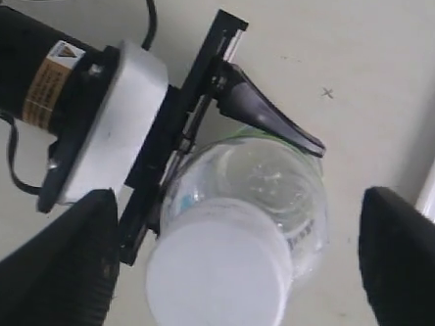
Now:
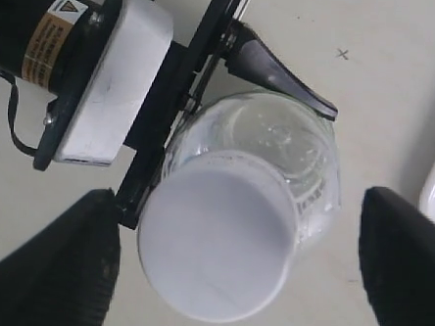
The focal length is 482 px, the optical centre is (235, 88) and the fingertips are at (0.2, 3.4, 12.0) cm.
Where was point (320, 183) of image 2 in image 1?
[310, 221]
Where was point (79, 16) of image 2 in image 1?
[77, 61]
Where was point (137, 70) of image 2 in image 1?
[136, 117]
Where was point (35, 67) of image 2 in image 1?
[36, 110]
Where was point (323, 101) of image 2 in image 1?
[311, 138]
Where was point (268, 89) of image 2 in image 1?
[258, 129]
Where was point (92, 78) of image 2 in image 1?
[93, 126]
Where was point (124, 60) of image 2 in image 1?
[124, 108]
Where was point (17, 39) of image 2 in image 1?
[17, 84]
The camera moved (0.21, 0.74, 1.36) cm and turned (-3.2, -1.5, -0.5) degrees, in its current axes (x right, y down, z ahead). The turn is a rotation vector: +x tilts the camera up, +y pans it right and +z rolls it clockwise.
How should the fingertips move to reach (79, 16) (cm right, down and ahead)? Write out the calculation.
Match in image 1: (77, 61)
Lens distortion: small
Corrected for the turn = (77, 61) rotated by (3.2, 1.5, 0.5) degrees = (91, 33)
Disparity in y = 33 − 16 = 17 px
Pixels from centre = 33 − 88 = -55 px
Depth = (focal length × move down − pixels from centre × move ahead) ÷ disparity = (482 × 0.74 − (-55) × 1.36) ÷ 17 = (356.68 − (-74.8)) ÷ 17 = 431.48 ÷ 17 = 25.4 cm
Right of the camera = (x − centre x) × depth ÷ focal length = (79 − 235) × 25.4 ÷ 482 = -8.2 cm
Down from the camera = (y − centre y) × depth ÷ focal length = (16 − 88) × 25.4 ÷ 482 = -3.8 cm
From the fingertips = (right, down, depth) − fingertips = (-8.2, -3.8, 25.4) − (0.2, 3.4, 12.0) = (-8.4, -7.2, 13.4) cm
Between the fingers? no
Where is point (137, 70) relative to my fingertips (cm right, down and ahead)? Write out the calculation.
Match in image 1: (136, 117)
Lens distortion: small
Corrected for the turn = (136, 117) rotated by (3.2, 1.5, 0.5) degrees = (149, 89)
Disparity in y = 89 − 70 = 19 px
Pixels from centre = 89 − 88 = 1 px
Depth = (focal length × move down − pixels from centre × move ahead) ÷ disparity = (482 × 0.74 − 1 × 1.36) ÷ 19 = (356.68 − 1.36) ÷ 19 = 355.32 ÷ 19 = 18.7 cm
Right of the camera = (x − centre x) × depth ÷ focal length = (137 − 235) × 18.7 ÷ 482 = -3.8 cm
Down from the camera = (y − centre y) × depth ÷ focal length = (70 − 88) × 18.7 ÷ 482 = -0.7 cm
From the fingertips = (right, down, depth) − fingertips = (-3.8, -0.7, 18.7) − (0.2, 3.4, 12.0) = (-4.0, -4.1, 6.7) cm
Between the fingers? no
